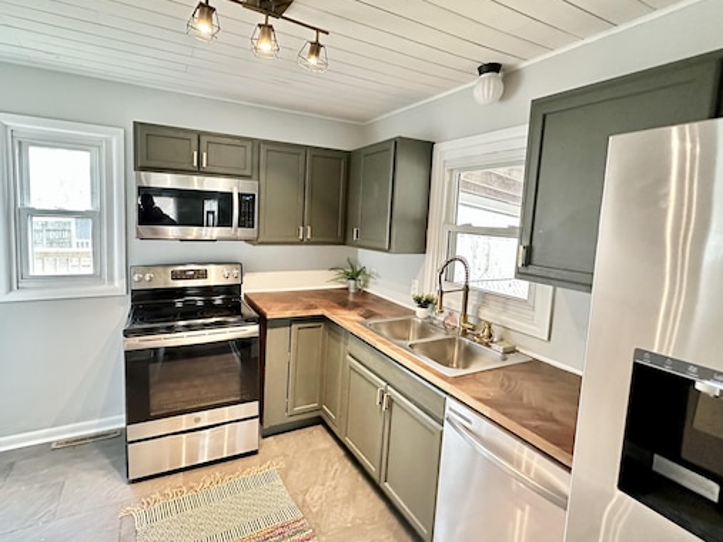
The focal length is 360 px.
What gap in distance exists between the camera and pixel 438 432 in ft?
5.48

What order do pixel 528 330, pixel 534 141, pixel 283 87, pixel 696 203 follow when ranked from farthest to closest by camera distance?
pixel 283 87 > pixel 528 330 > pixel 534 141 > pixel 696 203

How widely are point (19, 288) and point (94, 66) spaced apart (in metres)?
1.50

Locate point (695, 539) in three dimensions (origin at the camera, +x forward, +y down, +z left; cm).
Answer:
(86, 57, -70)

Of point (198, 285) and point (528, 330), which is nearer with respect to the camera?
point (528, 330)

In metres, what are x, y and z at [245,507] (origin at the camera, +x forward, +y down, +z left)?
(1.99, 1.28, 0.64)

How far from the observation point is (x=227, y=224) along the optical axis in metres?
2.48

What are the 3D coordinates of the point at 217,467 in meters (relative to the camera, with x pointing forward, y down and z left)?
(2.30, 1.25, 0.93)

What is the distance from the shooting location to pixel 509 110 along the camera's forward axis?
2041mm

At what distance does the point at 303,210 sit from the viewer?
9.23 ft

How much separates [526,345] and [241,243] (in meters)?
2.11

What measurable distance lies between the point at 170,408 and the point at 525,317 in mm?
2110

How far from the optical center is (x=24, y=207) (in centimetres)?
217

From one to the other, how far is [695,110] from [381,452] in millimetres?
1949

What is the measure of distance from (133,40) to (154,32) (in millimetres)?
188

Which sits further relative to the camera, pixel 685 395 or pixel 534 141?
pixel 534 141

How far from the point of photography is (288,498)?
2.09m

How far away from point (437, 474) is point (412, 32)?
78.0 inches

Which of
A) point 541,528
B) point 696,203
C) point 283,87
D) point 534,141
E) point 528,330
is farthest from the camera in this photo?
point 283,87

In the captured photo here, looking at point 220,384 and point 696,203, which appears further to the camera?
point 220,384

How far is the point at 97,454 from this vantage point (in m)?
2.31

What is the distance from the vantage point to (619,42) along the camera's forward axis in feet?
5.18

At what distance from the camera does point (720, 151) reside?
76cm
